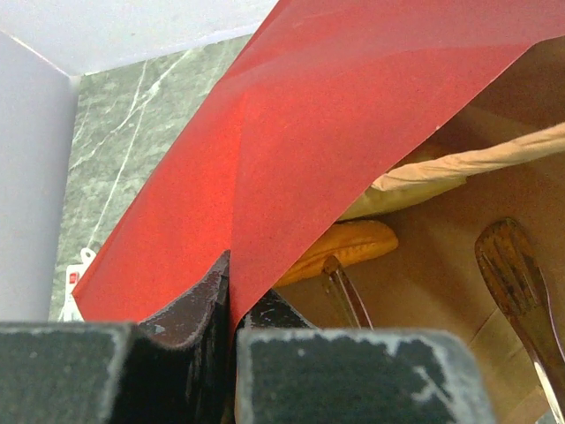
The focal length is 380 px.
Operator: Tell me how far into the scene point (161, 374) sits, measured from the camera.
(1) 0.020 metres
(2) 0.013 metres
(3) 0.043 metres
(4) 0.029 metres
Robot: (3) 0.043 metres
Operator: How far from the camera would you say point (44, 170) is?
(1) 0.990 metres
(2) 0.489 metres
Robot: (2) 0.489 metres
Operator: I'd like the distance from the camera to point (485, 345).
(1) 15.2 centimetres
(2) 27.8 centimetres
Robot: (2) 27.8 centimetres
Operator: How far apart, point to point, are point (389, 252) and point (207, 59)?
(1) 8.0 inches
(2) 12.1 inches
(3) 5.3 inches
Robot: (2) 12.1 inches
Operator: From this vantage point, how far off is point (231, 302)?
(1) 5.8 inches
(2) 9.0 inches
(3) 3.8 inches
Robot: (3) 3.8 inches
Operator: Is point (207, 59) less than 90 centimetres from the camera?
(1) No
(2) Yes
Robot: (2) Yes
